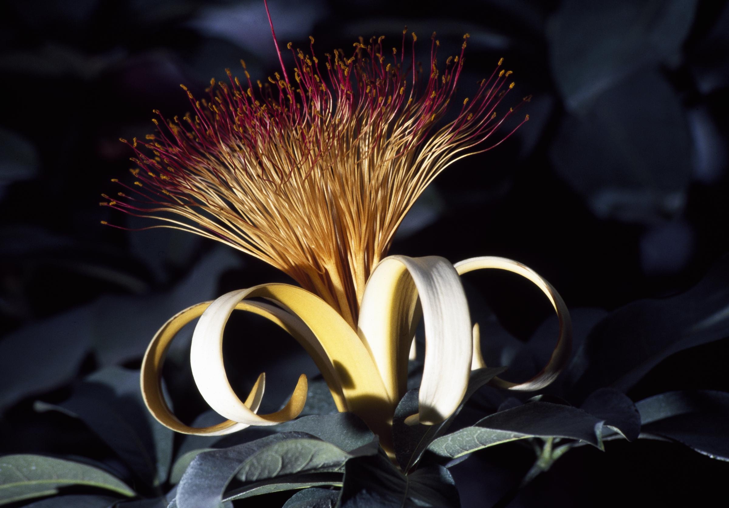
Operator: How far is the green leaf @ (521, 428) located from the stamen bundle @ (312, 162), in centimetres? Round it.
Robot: 10cm
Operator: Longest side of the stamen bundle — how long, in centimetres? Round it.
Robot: 14cm
